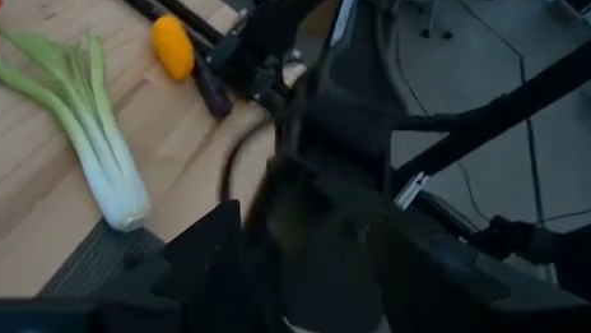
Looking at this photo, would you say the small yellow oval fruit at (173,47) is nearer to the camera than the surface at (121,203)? Nope
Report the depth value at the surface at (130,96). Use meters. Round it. 0.62
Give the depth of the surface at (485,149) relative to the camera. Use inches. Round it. 123
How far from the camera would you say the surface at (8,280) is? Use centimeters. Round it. 42
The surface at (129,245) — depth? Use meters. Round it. 0.51
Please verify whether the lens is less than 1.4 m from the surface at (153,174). Yep
